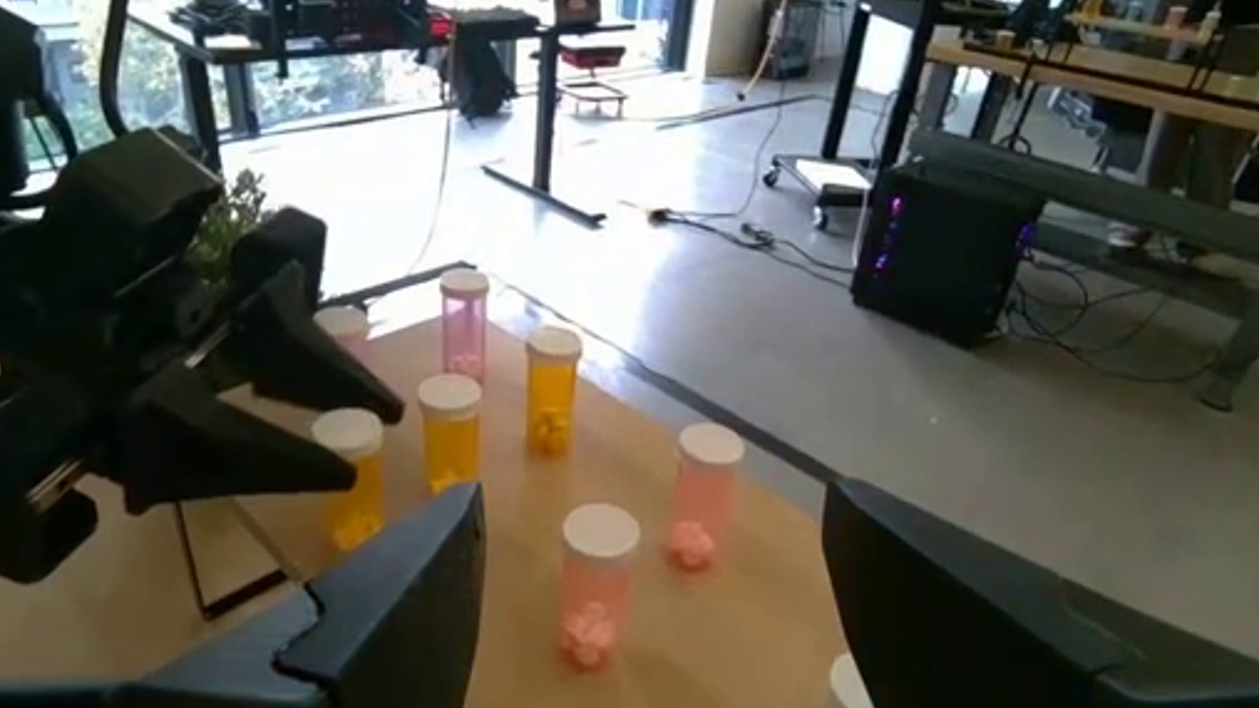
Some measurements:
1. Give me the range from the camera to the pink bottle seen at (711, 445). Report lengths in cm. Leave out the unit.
31.9
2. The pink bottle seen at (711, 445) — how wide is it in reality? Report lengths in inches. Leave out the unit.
0.9
